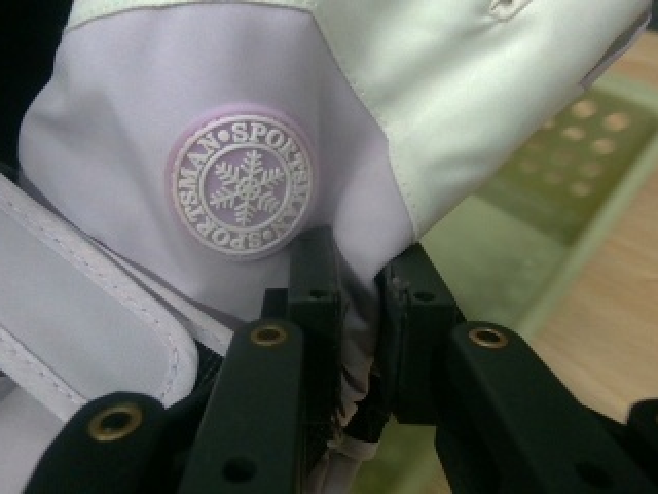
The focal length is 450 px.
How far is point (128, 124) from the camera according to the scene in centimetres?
8.2

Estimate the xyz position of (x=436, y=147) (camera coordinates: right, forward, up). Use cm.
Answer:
(2.1, 8.8, 1.9)

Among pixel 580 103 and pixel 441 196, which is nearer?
pixel 441 196

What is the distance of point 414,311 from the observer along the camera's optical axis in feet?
0.254

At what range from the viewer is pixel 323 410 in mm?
80

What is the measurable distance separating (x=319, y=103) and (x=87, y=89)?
0.143 ft

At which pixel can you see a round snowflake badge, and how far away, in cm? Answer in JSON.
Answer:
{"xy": [241, 186], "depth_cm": 8.6}

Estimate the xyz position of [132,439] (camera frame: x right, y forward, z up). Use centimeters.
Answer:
(-2.3, 5.1, -2.3)

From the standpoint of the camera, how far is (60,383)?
77 millimetres

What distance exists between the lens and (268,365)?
0.204ft

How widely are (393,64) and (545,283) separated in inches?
7.66

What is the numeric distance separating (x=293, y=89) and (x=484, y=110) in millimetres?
36

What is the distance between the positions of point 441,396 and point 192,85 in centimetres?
7.1

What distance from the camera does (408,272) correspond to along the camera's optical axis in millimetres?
88

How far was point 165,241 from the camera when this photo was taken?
0.089 m

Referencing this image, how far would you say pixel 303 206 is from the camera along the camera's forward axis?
3.65 inches

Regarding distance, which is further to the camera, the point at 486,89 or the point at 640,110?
the point at 640,110

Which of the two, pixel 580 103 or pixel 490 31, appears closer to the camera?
pixel 490 31
